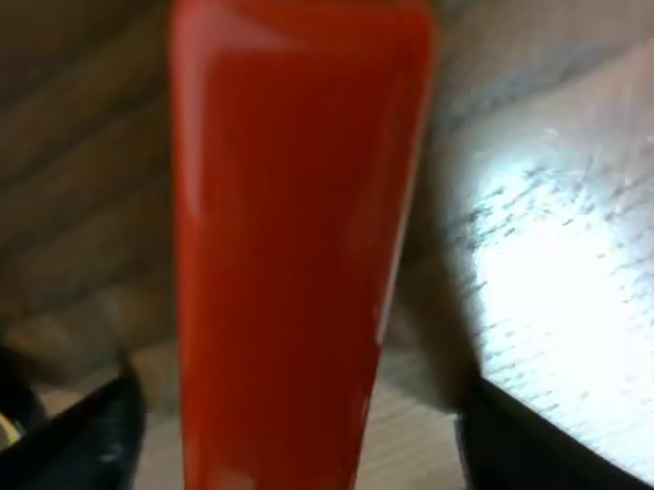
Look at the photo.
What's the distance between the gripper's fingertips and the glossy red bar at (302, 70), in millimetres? 70
